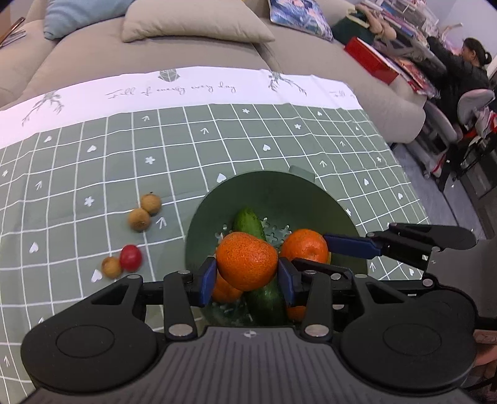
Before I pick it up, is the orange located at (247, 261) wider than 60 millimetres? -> No.
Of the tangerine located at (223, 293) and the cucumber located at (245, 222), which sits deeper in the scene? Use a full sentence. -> Of the tangerine located at (223, 293) and the cucumber located at (245, 222), the one with the larger depth is the cucumber.
